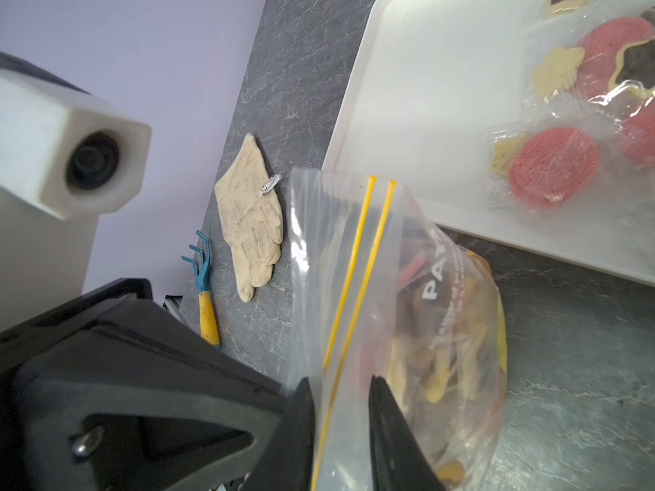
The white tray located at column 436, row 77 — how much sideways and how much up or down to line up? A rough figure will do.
right 9 centimetres / up 10 centimetres
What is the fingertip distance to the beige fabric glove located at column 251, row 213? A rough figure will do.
37 centimetres
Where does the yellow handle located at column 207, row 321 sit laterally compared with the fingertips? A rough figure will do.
left 21 centimetres
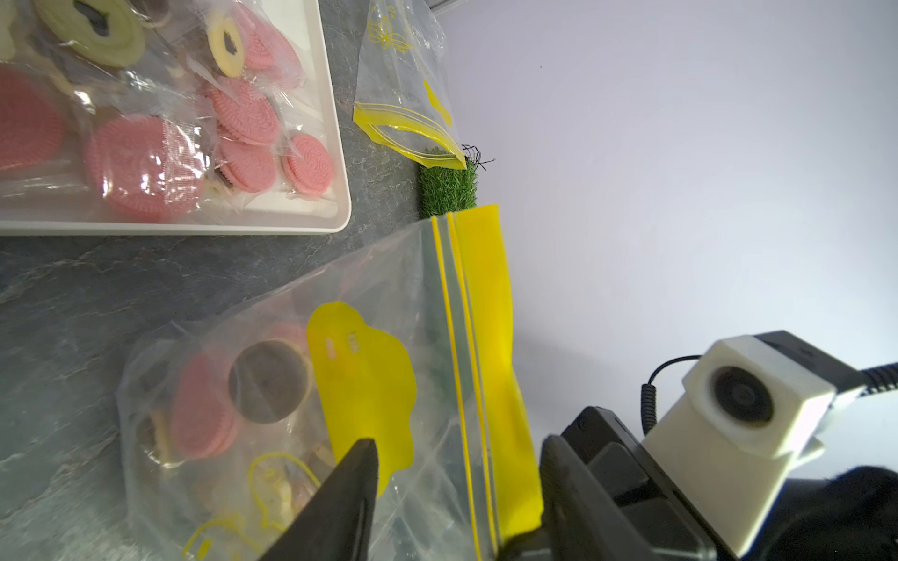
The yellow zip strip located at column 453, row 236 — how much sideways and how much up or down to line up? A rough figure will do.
right 0 centimetres / up 6 centimetres
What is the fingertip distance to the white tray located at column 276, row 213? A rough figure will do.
21 centimetres
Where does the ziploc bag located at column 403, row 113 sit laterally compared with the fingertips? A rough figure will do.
left 6 centimetres
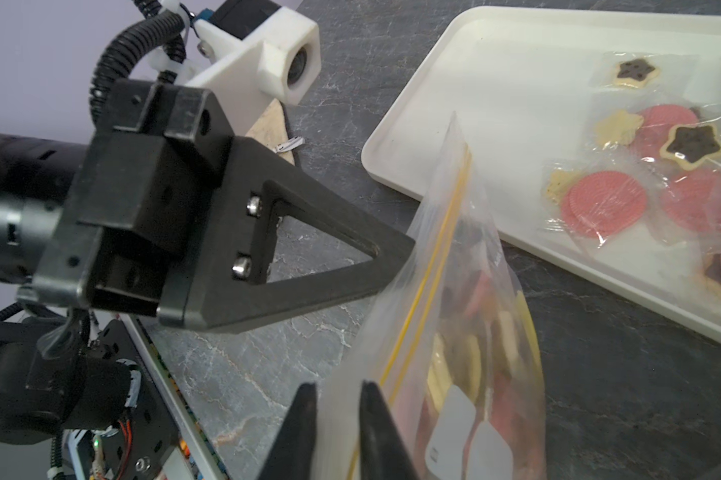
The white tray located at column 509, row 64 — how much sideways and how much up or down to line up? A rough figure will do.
right 18 centimetres / up 6 centimetres
